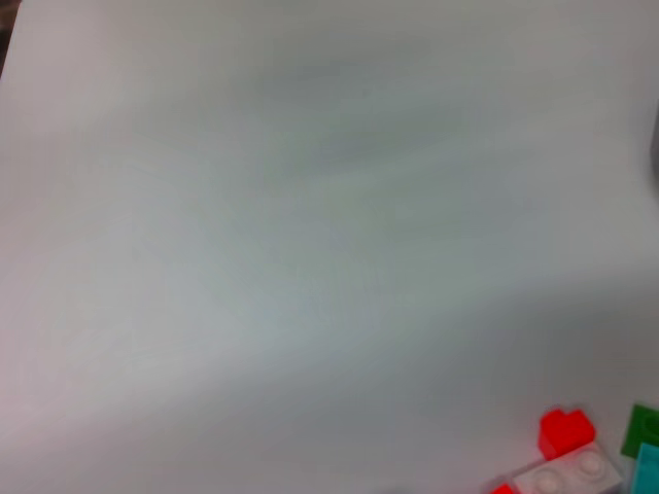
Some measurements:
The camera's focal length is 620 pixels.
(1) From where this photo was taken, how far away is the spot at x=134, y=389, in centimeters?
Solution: Its depth is about 27.6 centimeters.
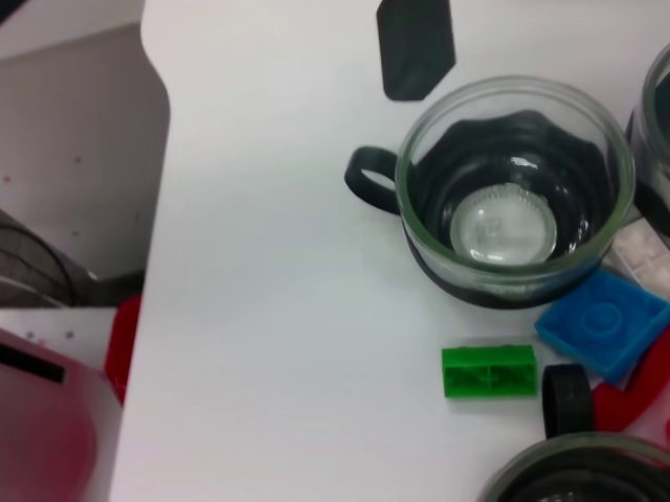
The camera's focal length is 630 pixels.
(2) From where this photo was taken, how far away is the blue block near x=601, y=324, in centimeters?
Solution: Its depth is about 22.3 centimeters.
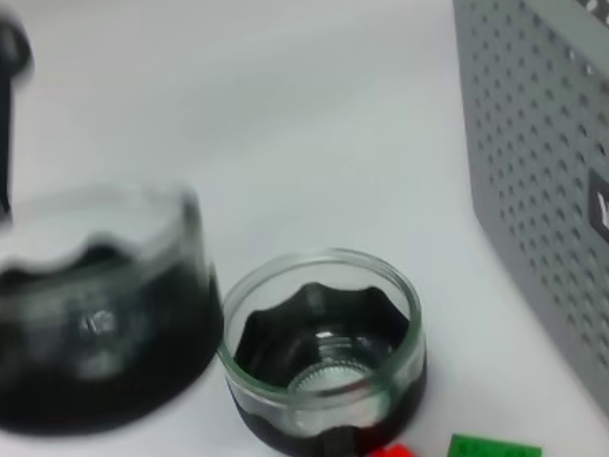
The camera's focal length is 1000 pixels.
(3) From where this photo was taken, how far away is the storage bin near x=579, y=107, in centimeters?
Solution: Its depth is about 29.5 centimeters.
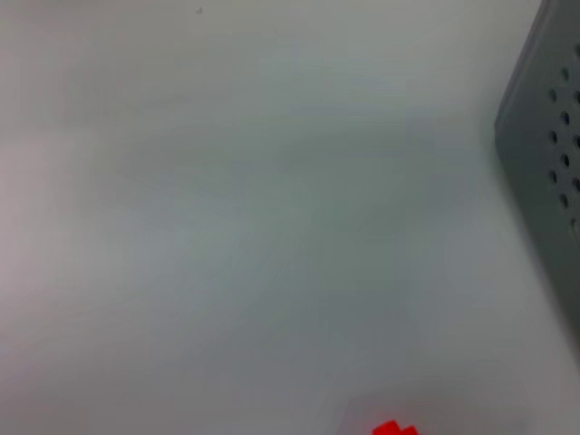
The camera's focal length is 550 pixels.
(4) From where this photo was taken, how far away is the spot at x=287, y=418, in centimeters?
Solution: Its depth is about 19.9 centimeters.
